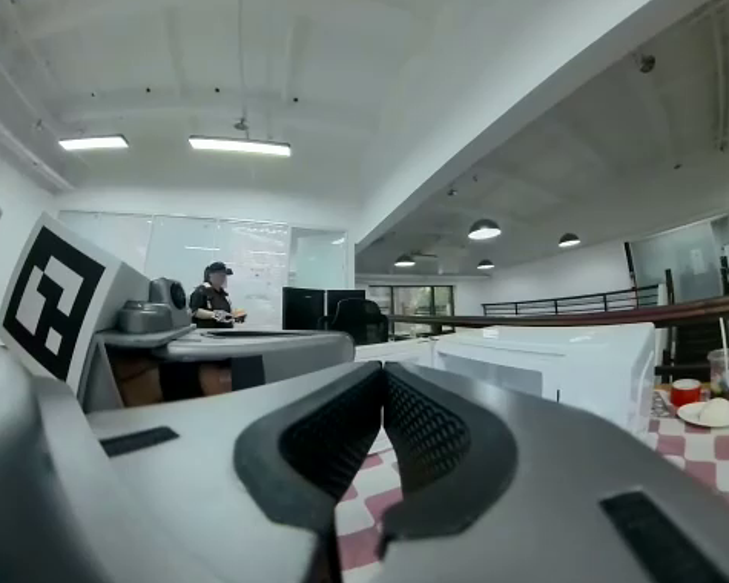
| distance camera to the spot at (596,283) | 4.02 m. |
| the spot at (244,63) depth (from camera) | 1.73 m. |
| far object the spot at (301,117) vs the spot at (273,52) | The spot at (301,117). |
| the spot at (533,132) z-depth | 2.33 m. |
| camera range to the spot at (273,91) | 2.17 m. |
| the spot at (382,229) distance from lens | 2.97 m. |
